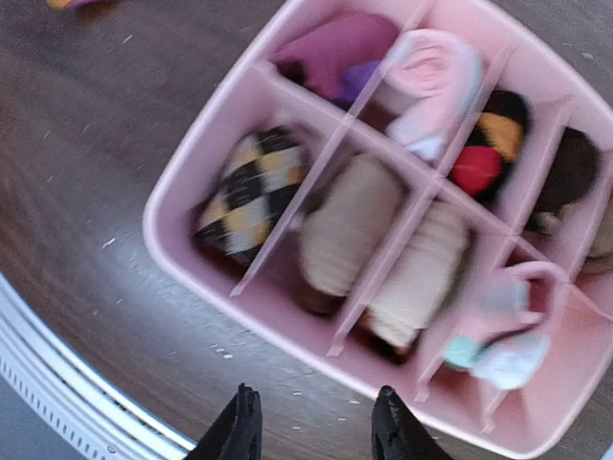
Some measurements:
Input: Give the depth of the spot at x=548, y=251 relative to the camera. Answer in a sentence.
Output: The camera is separated from the spot at x=548, y=251 by 19.9cm.
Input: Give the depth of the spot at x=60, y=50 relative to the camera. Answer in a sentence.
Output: The camera is separated from the spot at x=60, y=50 by 24.2cm.
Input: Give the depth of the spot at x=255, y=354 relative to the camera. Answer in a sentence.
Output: The camera is separated from the spot at x=255, y=354 by 23.9cm.
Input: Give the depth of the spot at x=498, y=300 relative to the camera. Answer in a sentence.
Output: The camera is separated from the spot at x=498, y=300 by 15.0cm.
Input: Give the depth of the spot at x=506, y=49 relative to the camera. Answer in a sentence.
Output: The camera is separated from the spot at x=506, y=49 by 16.4cm.
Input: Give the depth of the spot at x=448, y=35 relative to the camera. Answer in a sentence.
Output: The camera is separated from the spot at x=448, y=35 by 13.8cm.
